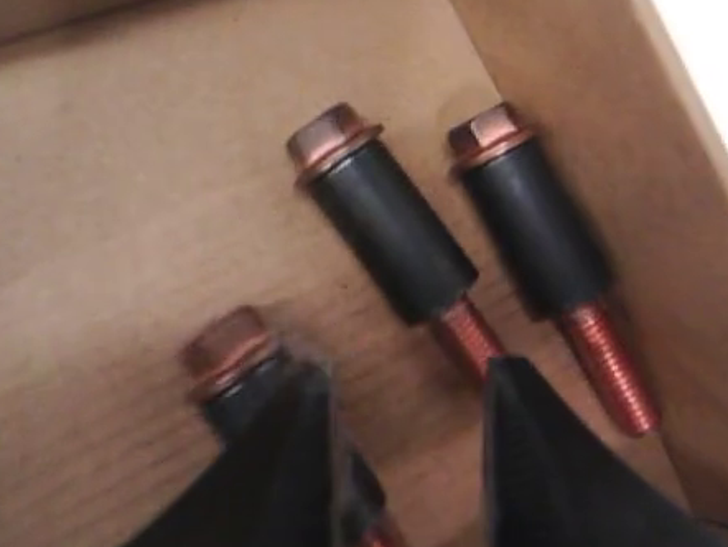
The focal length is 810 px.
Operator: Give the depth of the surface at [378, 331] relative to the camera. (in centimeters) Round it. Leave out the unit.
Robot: 17
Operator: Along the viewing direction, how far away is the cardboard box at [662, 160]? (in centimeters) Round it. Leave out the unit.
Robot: 14
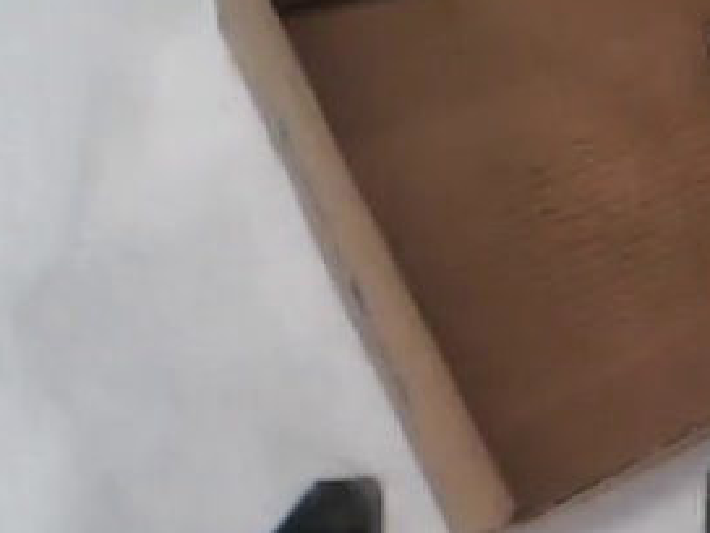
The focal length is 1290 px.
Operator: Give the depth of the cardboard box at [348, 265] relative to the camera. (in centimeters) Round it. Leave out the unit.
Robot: 30
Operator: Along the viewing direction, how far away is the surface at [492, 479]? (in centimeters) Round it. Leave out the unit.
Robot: 26
